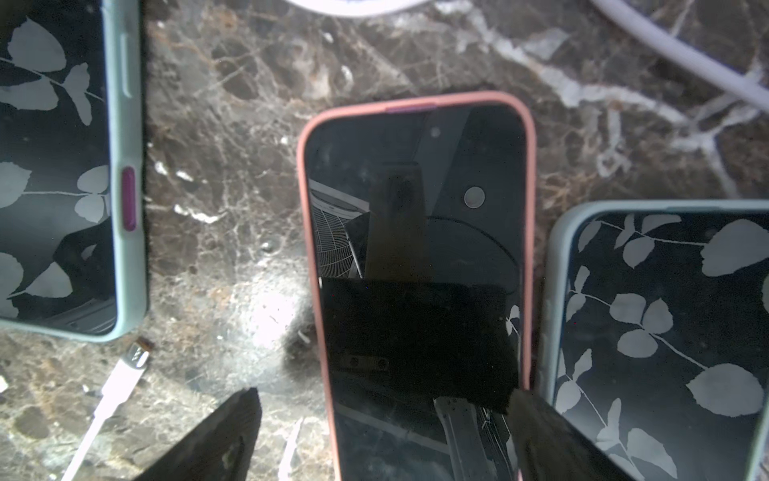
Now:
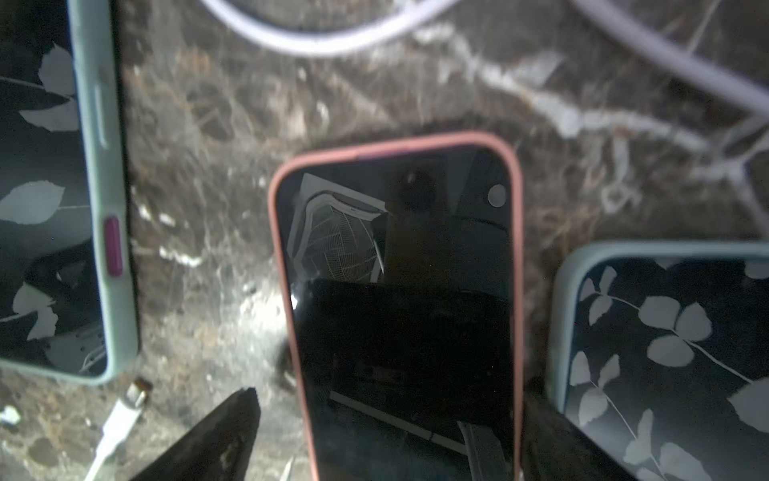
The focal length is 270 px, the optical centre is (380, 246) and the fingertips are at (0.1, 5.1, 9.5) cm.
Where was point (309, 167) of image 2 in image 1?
[339, 119]
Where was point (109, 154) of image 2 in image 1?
[130, 105]
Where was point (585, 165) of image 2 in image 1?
[584, 133]
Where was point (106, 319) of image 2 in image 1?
[118, 273]
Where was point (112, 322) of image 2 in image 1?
[124, 277]
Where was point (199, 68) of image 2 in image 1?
[226, 25]
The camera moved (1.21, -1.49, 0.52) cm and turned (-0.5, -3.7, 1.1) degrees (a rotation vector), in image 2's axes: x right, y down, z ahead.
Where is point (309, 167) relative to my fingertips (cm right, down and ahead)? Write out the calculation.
Same point in image 1: (339, 119)
Lens distortion: small, but non-square pixels can throw off triangulation
Depth by eye: about 8.4 cm
Right of the camera: about -2.2 cm
Down from the camera: about -2.3 cm
From the fingertips = (right, down, depth) - fingertips = (-2.2, -2.3, 8.4) - (0.1, 5.1, 9.5) = (-2.3, -7.4, -1.1) cm
Is that point where the fingertips would close? no
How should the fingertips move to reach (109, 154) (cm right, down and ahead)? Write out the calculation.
Same point in image 1: (130, 105)
Lens distortion: small
Corrected for the turn = (130, 105) rotated by (0.5, 3.7, -1.1) degrees = (157, 114)
Disparity in x = 157 - 109 = 48 px
Pixels from centre = 157 - 380 = -223 px
Depth = (focal length * move right - pixels from centre * move ahead) / disparity = (270 * 1.21 - (-223) * 0.52) / 48 = (326.7 - (-115.96)) / 48 = 442.66 / 48 = 9.2 cm
Right of the camera: about -9.3 cm
Down from the camera: about -2.9 cm
From the fingertips = (right, down, depth) - fingertips = (-9.3, -2.9, 9.2) - (0.1, 5.1, 9.5) = (-9.4, -8.0, -0.3) cm
Is that point where the fingertips would close? no
